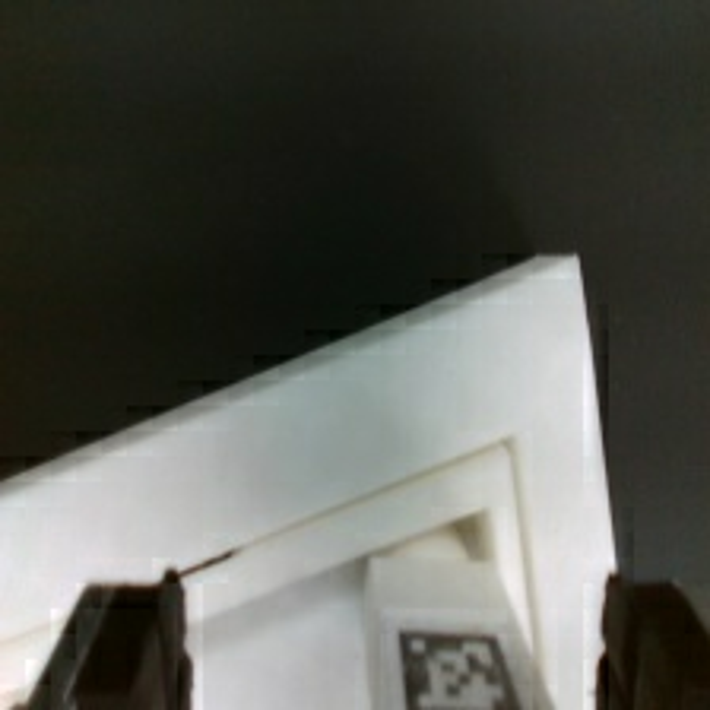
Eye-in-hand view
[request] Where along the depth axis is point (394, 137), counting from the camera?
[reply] 0.143 m
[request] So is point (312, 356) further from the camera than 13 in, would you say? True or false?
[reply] false
